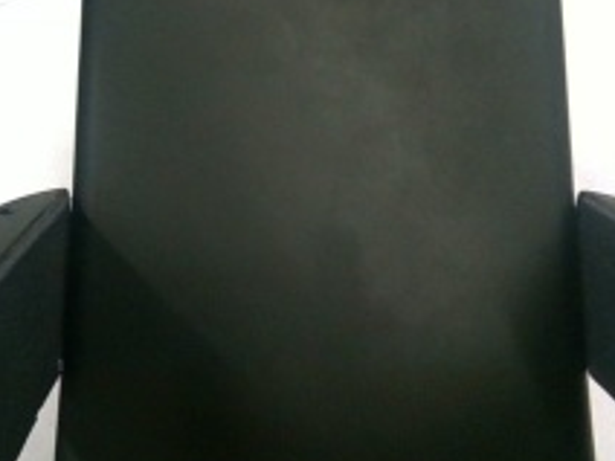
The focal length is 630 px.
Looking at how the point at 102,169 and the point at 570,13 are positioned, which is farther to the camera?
the point at 570,13

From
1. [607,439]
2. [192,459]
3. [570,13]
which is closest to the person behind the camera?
[192,459]

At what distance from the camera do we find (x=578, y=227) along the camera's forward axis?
89 mm

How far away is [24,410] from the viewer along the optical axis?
73 mm

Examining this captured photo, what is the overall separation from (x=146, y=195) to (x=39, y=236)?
1.5 cm

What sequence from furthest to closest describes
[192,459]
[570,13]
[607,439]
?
1. [570,13]
2. [607,439]
3. [192,459]

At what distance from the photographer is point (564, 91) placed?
8.9cm

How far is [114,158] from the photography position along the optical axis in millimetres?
82

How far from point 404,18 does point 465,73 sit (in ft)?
0.037

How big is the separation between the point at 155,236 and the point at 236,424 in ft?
0.085

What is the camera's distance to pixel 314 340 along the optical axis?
8.1 cm

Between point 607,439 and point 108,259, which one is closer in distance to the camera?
point 108,259

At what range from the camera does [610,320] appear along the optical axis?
0.084m

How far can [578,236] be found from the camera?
89 mm

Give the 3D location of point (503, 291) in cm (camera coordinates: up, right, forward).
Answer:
(-0.8, 2.5, 8.5)

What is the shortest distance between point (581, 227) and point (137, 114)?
0.062 meters

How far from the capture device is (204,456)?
0.262 feet

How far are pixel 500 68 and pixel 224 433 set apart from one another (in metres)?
0.060

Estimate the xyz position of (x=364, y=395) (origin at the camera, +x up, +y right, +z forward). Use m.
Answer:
(-0.021, 0.007, 0.081)

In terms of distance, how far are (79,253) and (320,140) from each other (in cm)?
3.5

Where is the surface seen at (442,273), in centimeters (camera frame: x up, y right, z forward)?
(-0.5, 1.7, 8.4)

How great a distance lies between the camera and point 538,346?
0.278 ft
